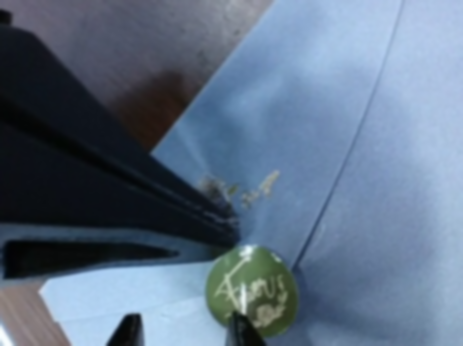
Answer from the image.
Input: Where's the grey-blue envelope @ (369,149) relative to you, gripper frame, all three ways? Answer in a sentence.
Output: That's 0.05 meters right, 0.05 meters up and 0.02 meters forward.
